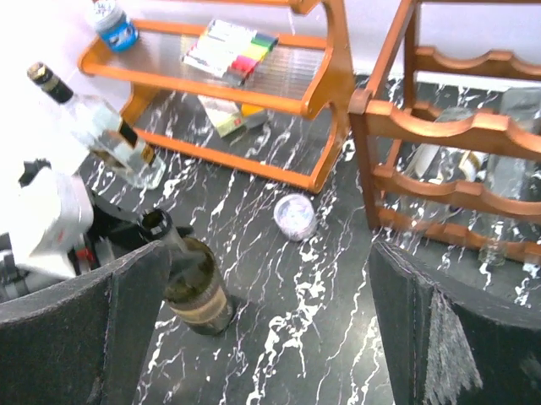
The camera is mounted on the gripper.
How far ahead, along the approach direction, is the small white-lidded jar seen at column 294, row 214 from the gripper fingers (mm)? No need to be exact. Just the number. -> 262
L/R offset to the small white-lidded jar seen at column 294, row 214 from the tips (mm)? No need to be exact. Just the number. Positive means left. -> -20
